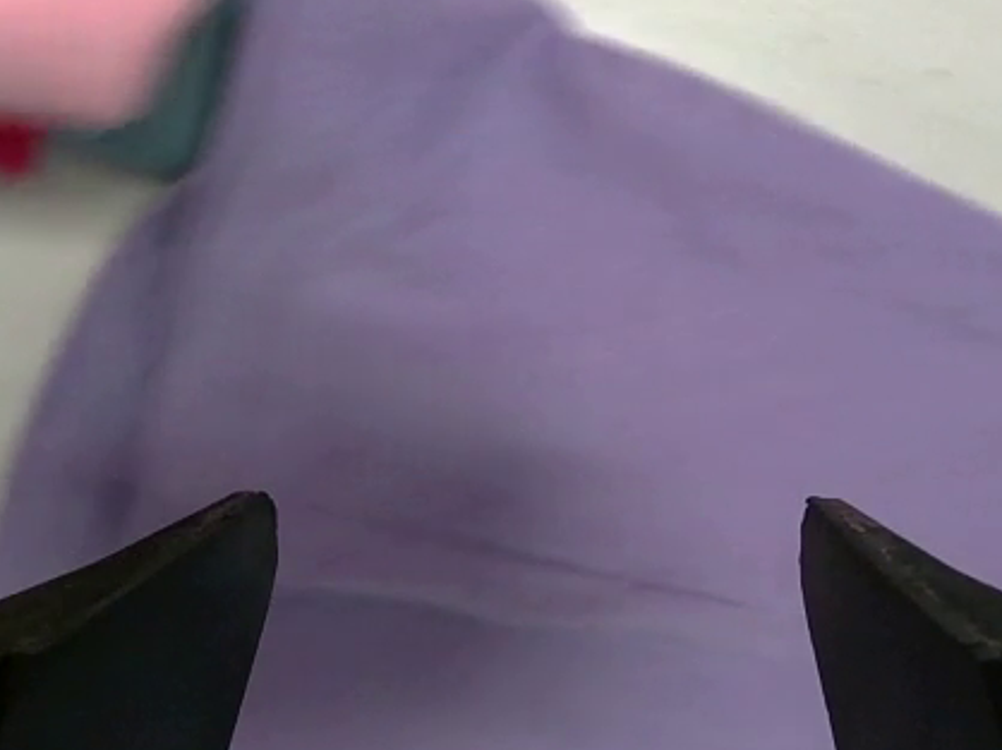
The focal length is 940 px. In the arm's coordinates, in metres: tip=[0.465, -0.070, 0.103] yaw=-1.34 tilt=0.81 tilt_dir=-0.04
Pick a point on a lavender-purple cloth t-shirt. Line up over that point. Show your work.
Lavender-purple cloth t-shirt: pixel (540, 319)
Where the gripper would land: (451, 439)
Error right in the image ≈ 0.022 m
Error up in the image ≈ 0.030 m
Image right, in the arm's axes = (cos(yaw), sin(yaw)) = (cos(-1.34), sin(-1.34)) = (0.229, -0.973)
Image up, in the arm's axes = (-sin(yaw), cos(yaw)) = (0.973, 0.229)
Move = error right × image right + error up × image up = 0.022 × (0.229, -0.973) + 0.030 × (0.973, 0.229) = (0.034, -0.015) m
New position = tip + move = (0.465, -0.070) + (0.034, -0.015) = (0.499, -0.085) m
Length of the move = √(0.034² + (-0.015)²) = 0.037 m
Lined up before the move (within 0.02 m)? 0.037 ≥ 0.02, so no
